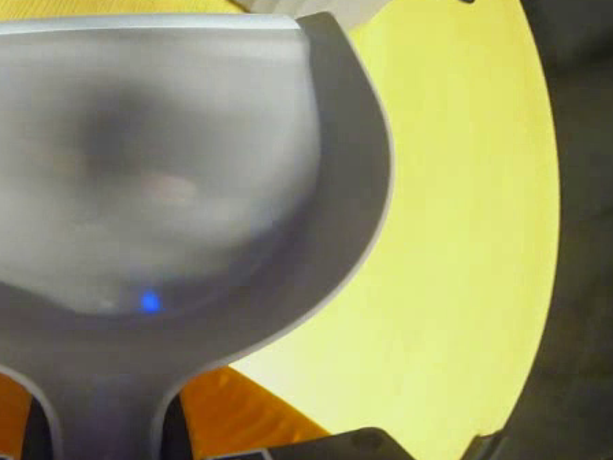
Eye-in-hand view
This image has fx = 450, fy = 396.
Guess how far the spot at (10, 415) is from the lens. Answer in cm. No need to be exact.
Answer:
8 cm
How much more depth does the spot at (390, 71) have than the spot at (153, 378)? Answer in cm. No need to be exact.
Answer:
24 cm
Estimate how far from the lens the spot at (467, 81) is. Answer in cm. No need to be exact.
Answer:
39 cm
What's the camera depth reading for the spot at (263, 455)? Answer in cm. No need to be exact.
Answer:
8 cm
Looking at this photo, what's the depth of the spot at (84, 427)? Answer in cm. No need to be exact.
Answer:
9 cm
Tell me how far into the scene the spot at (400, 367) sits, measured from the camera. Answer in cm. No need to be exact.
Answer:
31 cm
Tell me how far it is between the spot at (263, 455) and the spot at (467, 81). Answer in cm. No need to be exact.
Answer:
40 cm
